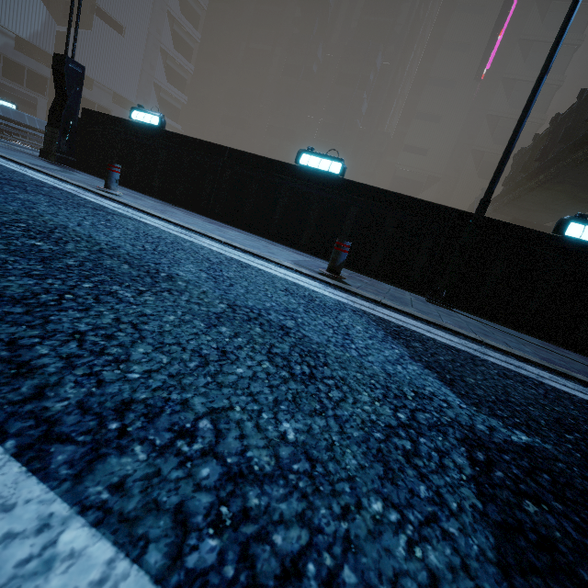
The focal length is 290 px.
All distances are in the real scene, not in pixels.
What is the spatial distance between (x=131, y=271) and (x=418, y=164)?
65.4m

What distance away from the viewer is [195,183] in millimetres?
8438

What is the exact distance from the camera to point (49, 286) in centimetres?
133

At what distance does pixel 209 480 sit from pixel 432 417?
40.5 inches

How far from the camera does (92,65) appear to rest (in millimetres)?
46281

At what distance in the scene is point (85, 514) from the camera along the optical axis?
532 millimetres

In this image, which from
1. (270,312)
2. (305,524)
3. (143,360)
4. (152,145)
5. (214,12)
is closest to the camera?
(305,524)

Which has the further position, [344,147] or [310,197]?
[344,147]

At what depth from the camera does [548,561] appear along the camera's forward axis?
2.50 ft

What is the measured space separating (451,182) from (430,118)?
1289cm

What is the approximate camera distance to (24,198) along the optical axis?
2.91 metres

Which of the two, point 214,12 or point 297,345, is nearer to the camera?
point 297,345

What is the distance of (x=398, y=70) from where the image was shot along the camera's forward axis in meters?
58.6

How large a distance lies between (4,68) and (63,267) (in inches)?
2327

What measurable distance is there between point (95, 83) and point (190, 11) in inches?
1051

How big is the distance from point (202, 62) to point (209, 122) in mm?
12163

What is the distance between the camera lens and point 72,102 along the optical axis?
895cm

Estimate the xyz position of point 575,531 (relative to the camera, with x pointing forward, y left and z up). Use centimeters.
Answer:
(90, -86, -73)

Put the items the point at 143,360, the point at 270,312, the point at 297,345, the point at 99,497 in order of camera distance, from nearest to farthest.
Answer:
the point at 99,497, the point at 143,360, the point at 297,345, the point at 270,312

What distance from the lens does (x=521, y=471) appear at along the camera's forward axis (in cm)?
112

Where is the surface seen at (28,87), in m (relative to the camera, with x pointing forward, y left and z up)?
(40.75, 36.87, 28.59)

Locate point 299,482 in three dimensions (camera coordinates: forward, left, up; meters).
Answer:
(0.75, -0.02, -0.48)

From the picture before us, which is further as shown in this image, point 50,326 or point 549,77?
point 549,77
